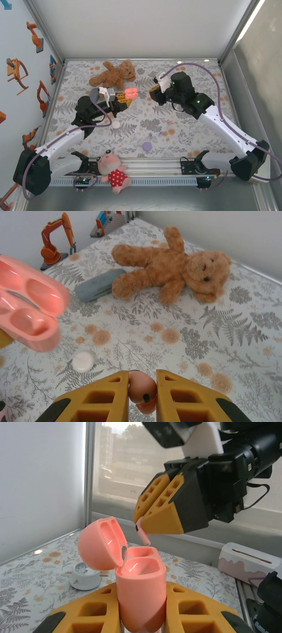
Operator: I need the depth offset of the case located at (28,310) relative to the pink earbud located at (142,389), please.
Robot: With the pink earbud located at (142,389) set to zero depth, the case located at (28,310) sits at 28 mm.
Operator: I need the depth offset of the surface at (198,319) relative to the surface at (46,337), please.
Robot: With the surface at (46,337) set to zero depth, the surface at (198,319) sits at 337 mm.
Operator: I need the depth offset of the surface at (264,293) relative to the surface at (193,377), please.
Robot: With the surface at (193,377) set to zero depth, the surface at (264,293) sits at 99 mm.
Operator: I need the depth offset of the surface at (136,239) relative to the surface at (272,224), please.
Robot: With the surface at (272,224) set to zero depth, the surface at (136,239) sits at 208 mm.
